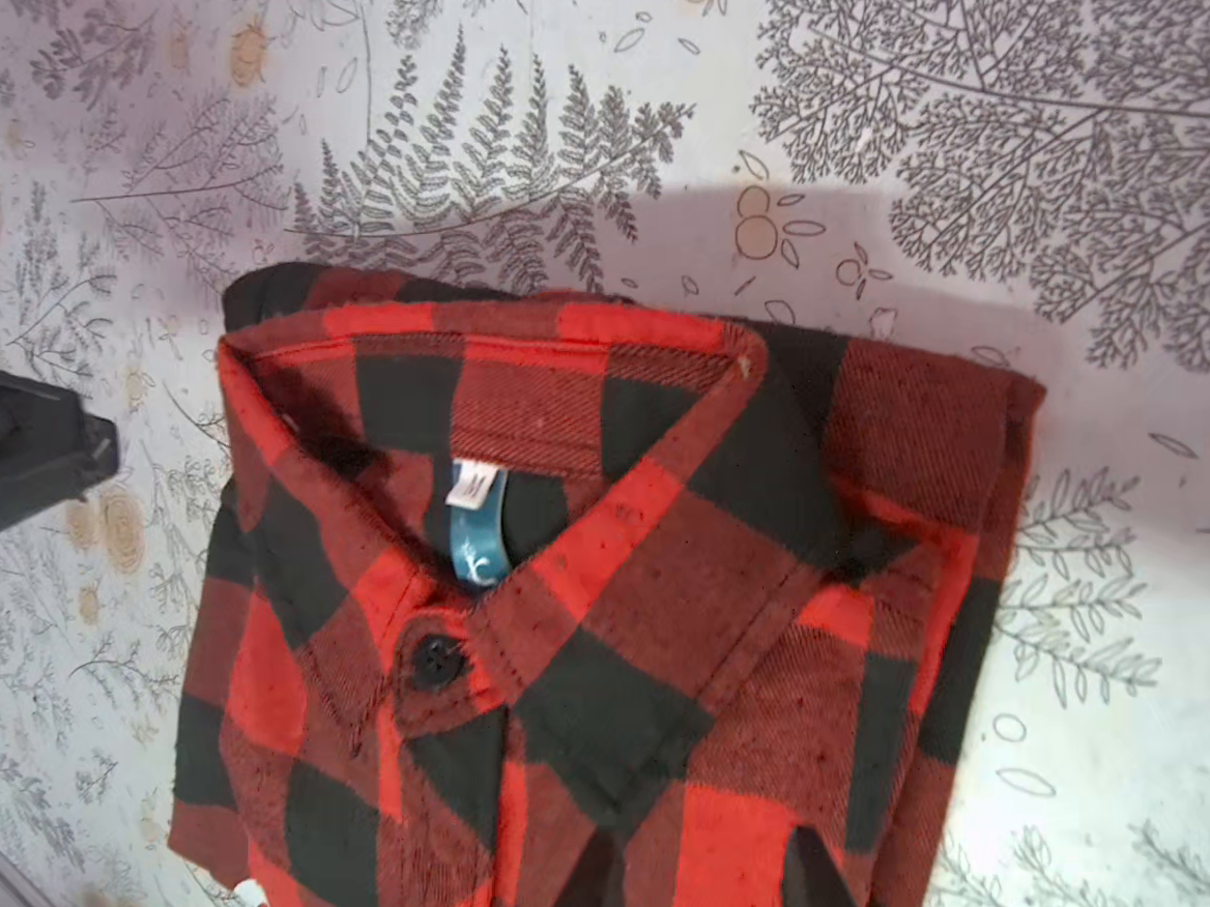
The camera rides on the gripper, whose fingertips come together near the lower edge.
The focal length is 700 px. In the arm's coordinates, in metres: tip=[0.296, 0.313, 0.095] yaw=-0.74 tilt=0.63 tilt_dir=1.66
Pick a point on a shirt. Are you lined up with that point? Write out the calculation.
Shirt: pixel (704, 682)
Going straight down, the gripper lands at: (821, 727)
Gap right in the image ~ -0.024 m
Gap up in the image ~ 0.007 m
Image right, in the arm's axes = (cos(yaw), sin(yaw)) = (cos(-0.74), sin(-0.74)) = (0.738, -0.674)
Image up, in the arm's axes = (-sin(yaw), cos(yaw)) = (0.674, 0.738)
Move = gap right * image right + gap up * image up = -0.024 * (0.738, -0.674) + 0.007 * (0.674, 0.738) = (-0.013, 0.021) m
Goal = tip + move = (0.296, 0.313) + (-0.013, 0.021) = (0.283, 0.334) m
Length of the move = sqrt((-0.013)**2 + 0.021**2) = 0.025 m
Lined up (within 0.02 m)? 0.025 >= 0.02, so no
